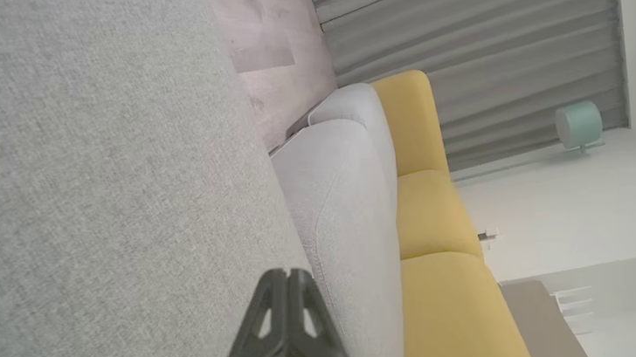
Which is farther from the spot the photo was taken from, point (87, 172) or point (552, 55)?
Point (552, 55)
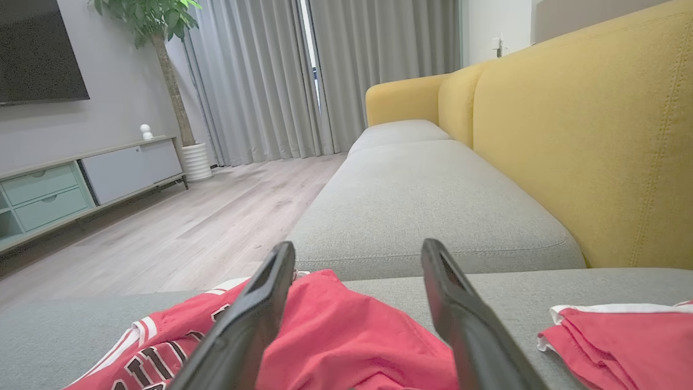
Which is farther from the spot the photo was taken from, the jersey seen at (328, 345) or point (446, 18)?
Point (446, 18)
